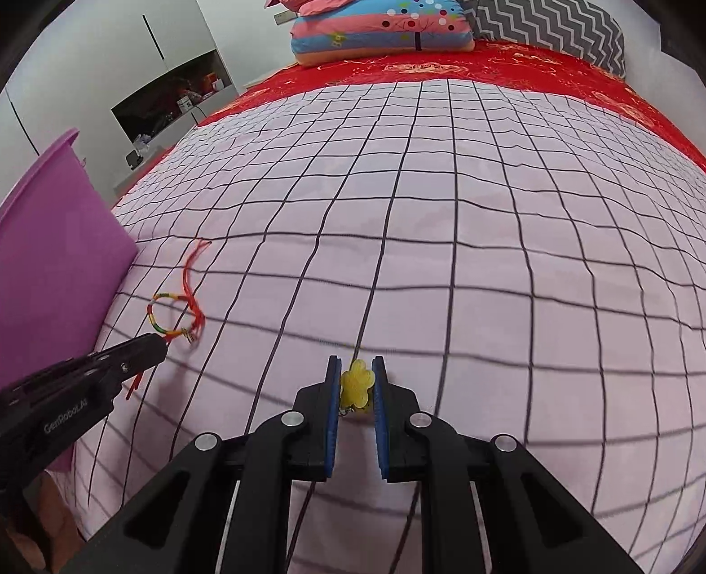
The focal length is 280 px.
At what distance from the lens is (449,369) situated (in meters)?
0.123

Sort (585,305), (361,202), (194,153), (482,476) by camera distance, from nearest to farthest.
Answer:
(482,476), (585,305), (361,202), (194,153)

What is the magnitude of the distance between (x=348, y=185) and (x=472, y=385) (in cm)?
18.0

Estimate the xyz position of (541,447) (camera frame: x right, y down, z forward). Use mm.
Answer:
(87, 73, 89)

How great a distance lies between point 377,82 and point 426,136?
30.8 cm

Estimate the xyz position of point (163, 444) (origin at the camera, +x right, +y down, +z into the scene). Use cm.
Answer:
(-12.3, 9.9, 12.5)

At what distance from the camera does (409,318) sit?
0.144m

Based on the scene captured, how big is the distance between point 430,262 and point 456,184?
85 millimetres

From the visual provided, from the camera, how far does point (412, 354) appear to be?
0.435ft

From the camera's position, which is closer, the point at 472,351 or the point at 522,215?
the point at 472,351

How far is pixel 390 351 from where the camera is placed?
0.447 ft

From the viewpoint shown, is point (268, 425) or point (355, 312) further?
point (355, 312)

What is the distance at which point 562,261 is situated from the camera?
0.139 metres

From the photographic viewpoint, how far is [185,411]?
13.7 centimetres

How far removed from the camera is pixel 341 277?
0.170 m

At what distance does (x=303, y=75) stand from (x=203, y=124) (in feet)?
1.194

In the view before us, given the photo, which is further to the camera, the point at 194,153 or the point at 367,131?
the point at 194,153

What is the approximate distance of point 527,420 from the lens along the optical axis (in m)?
0.099

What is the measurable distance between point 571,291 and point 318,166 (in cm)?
23.9

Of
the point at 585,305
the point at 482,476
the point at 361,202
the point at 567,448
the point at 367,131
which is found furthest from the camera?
the point at 367,131

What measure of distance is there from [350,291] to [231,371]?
88 mm

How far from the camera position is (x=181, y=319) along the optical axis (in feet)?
0.593

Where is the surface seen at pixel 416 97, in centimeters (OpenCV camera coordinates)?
(9.6, -29.0, 34.2)
